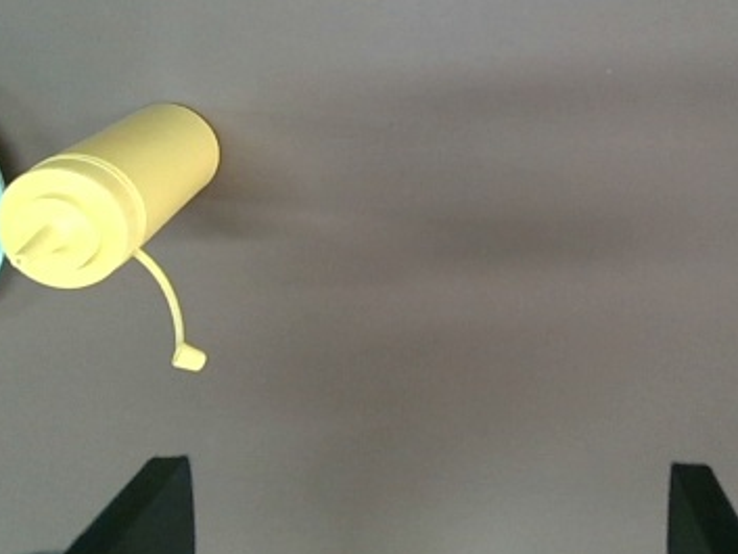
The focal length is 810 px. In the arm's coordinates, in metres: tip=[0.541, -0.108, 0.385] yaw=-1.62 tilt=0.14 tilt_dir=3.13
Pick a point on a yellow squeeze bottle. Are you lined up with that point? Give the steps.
Yellow squeeze bottle: at (80, 214)
Spot straight below the gripper: (466, 126)
Error right in the image ≈ -0.177 m
Error up in the image ≈ -0.008 m
Image right, in the arm's axes = (cos(yaw), sin(yaw)) = (cos(-1.62), sin(-1.62)) = (-0.049, -0.999)
Image up, in the arm's axes = (-sin(yaw), cos(yaw)) = (0.999, -0.049)
Move = error right × image right + error up × image up = -0.177 × (-0.049, -0.999) + (-0.008) × (0.999, -0.049) = (0.001, 0.177) m
Target = tip + move = (0.541, -0.108) + (0.001, 0.177) = (0.542, 0.069) m
Length of the move = √(0.001² + 0.177²) = 0.177 m
Lined up (within 0.02 m)? 0.177 ≥ 0.02, so no
